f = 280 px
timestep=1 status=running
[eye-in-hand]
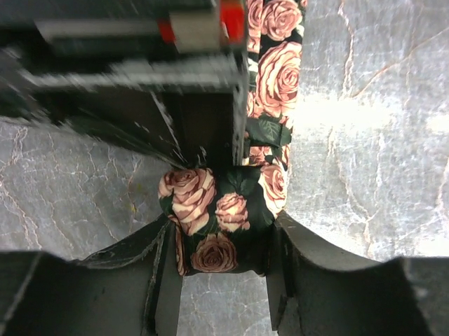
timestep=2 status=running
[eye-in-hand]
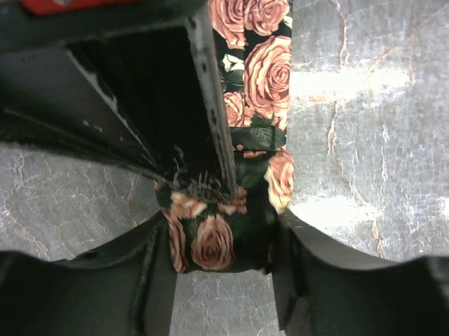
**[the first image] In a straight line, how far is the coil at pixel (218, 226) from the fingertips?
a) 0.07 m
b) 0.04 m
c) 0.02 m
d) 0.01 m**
b

